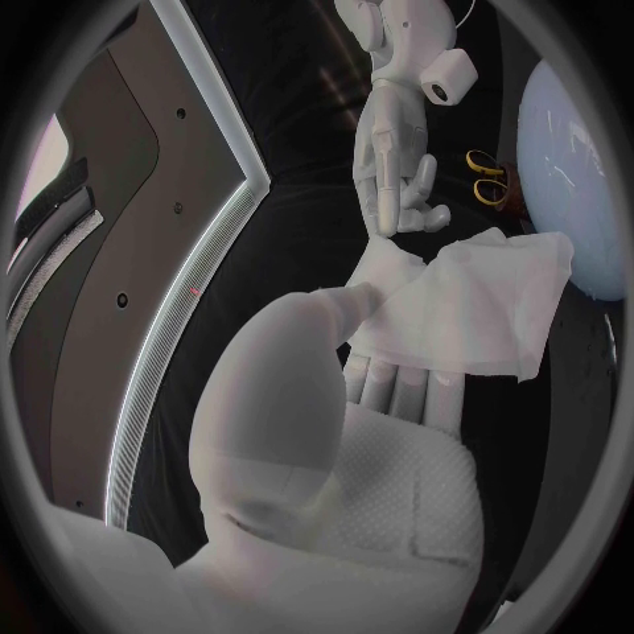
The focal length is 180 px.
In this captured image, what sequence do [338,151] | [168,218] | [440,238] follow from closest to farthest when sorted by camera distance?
[440,238] < [168,218] < [338,151]

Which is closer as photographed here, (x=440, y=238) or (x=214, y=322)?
(x=440, y=238)

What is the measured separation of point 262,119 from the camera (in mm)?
1018

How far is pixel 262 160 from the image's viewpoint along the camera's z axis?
4.185ft

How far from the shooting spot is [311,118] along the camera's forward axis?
92.7cm

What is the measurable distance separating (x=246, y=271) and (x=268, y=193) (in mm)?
741

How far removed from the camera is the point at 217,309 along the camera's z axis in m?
0.987

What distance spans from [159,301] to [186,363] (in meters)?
0.379

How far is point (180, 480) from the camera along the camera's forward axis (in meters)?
0.613

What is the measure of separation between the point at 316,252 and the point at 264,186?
3.042 feet

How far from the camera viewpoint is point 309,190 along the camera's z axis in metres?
1.178

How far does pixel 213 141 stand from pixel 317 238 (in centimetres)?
99.4

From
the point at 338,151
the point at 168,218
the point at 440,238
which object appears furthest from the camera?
the point at 338,151

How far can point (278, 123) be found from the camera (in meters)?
1.015

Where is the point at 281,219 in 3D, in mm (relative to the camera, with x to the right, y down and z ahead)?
(-253, -527, 1133)

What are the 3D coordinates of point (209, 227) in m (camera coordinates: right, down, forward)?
(-0.780, -0.509, 1.078)

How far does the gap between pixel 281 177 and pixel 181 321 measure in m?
1.228

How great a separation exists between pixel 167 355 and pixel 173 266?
478 millimetres

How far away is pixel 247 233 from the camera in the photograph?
1.220 meters

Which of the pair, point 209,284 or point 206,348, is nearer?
point 206,348

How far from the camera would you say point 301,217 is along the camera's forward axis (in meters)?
1.067

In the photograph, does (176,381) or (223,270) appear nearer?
(176,381)

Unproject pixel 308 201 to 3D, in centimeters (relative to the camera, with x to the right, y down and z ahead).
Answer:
(-7.6, -62.8, 112.0)
